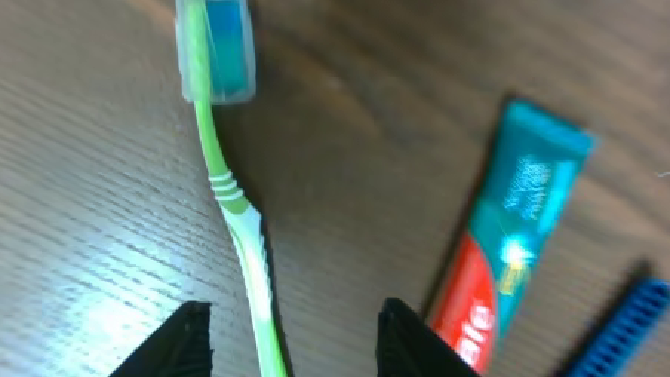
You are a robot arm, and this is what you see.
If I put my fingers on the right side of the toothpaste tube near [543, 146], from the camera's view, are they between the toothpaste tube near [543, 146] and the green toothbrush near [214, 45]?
no
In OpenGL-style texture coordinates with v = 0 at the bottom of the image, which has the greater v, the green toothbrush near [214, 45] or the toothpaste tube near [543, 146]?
the green toothbrush
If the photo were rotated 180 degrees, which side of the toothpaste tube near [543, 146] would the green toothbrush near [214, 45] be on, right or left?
right
